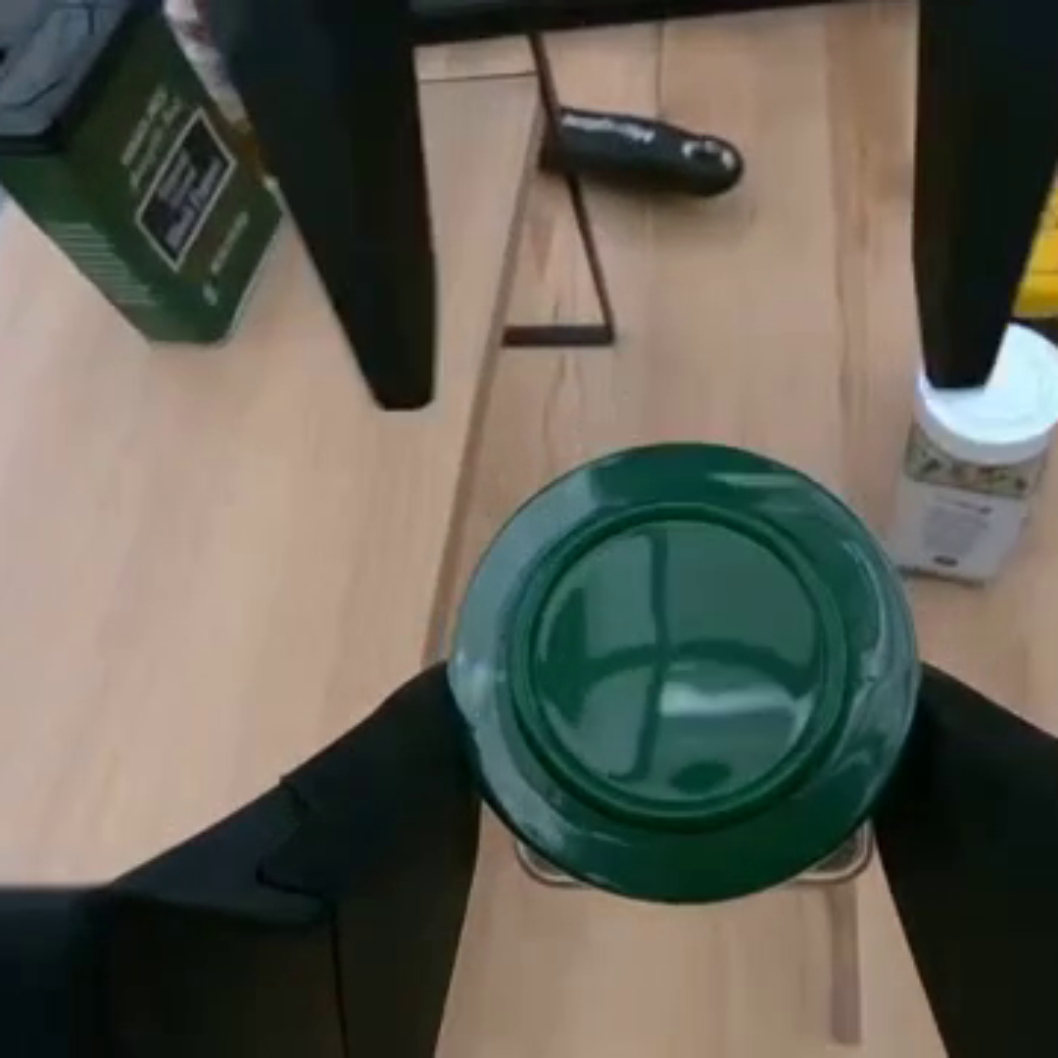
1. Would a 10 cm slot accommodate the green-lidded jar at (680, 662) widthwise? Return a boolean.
true
